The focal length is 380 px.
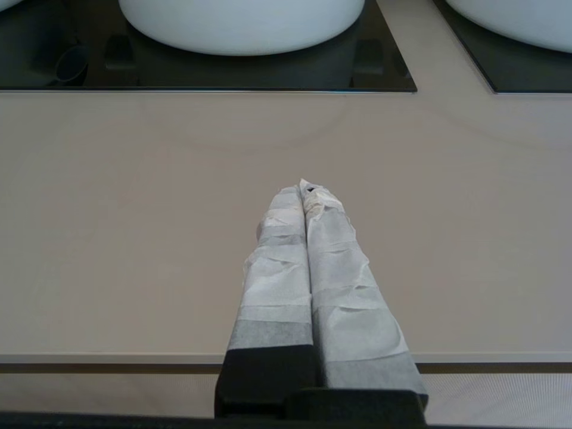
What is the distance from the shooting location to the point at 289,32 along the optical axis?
1.264 ft

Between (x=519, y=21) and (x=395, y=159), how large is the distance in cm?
24.8

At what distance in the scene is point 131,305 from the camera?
22.2cm

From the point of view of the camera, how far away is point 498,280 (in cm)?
24.5

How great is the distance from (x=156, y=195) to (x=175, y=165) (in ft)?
0.105

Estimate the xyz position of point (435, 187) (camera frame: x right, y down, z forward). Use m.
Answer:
(0.112, -0.020, 0.293)

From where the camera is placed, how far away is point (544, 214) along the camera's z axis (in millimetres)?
282

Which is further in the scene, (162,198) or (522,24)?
(522,24)

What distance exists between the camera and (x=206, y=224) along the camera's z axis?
262 mm

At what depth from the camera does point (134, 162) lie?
0.978 ft

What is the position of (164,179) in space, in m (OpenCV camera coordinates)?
(-0.093, -0.027, 0.288)

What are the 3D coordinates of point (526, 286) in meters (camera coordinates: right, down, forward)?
(0.149, 0.045, 0.243)

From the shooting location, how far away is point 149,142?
313 mm

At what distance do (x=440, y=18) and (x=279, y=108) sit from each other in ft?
0.877

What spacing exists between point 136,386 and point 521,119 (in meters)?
0.372

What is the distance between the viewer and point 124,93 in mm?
354

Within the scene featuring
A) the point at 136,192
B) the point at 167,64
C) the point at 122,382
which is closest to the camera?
the point at 122,382

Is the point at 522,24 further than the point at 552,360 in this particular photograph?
Yes

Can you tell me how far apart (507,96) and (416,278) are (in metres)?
0.236

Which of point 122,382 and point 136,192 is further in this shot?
point 136,192

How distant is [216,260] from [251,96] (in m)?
0.179

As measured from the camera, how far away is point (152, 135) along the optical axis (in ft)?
1.046

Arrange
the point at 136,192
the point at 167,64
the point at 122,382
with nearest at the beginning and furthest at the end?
the point at 122,382, the point at 136,192, the point at 167,64
